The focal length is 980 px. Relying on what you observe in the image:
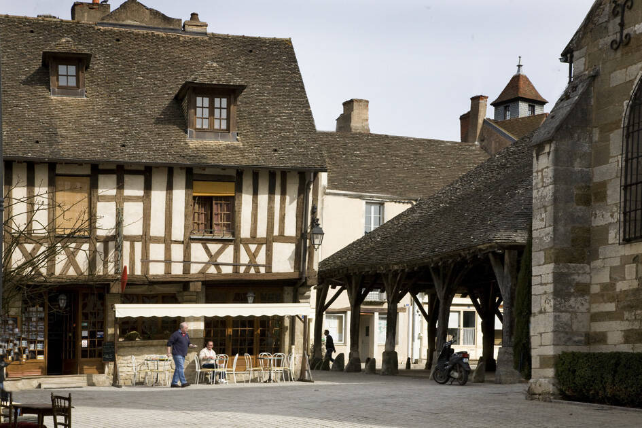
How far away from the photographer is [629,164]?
1220cm

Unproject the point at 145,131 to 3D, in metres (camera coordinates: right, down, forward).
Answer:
(-3.45, -1.62, 19.25)

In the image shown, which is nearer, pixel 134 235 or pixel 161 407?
pixel 161 407

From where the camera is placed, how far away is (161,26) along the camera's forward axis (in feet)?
76.3

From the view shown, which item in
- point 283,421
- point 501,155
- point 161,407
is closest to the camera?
point 283,421

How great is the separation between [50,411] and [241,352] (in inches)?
459

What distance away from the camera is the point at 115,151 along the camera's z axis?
60.9 ft

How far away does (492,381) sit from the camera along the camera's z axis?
18.4 m

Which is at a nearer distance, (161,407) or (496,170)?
(161,407)

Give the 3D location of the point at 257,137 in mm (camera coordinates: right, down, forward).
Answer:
(-1291, -1545, 19781)

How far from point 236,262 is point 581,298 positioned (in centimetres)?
810

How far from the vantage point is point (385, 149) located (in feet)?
108

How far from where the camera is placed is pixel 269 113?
2041 centimetres

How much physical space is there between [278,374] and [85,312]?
410 centimetres

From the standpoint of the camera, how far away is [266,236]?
19234 mm

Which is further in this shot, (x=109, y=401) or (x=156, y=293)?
(x=156, y=293)

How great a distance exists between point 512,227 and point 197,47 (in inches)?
344

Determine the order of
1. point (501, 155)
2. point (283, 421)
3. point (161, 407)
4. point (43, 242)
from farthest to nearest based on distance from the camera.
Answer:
point (501, 155) > point (43, 242) > point (161, 407) > point (283, 421)

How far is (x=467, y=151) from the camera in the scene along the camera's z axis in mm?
34188

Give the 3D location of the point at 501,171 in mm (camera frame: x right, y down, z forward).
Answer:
(3808, -898, 20703)

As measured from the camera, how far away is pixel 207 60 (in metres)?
21.2

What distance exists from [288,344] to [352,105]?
1730 centimetres

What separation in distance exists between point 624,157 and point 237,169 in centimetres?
878
